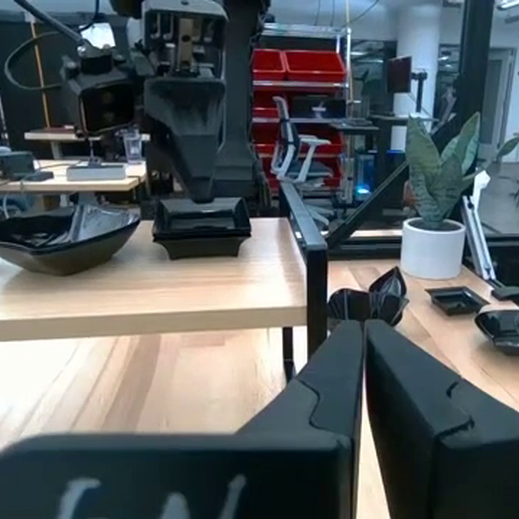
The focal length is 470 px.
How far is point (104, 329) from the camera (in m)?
0.23
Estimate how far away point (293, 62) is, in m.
3.55
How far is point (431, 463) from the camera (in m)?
0.06
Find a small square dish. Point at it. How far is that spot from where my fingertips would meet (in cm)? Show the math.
Where the fingertips would meet: at (365, 346), depth: about 11.0 cm
Small square dish: at (457, 302), depth: about 60.0 cm
Ahead = object depth - fingertip depth = 60.0 - 11.0 = 49.0 cm
Right of the fingertips: about 16.4 cm
Down from the fingertips: about 2.9 cm
Straight-line distance = sqrt(ahead^2 + right^2 + down^2) = sqrt(49.0^2 + 16.4^2 + 2.9^2) = 51.8 cm
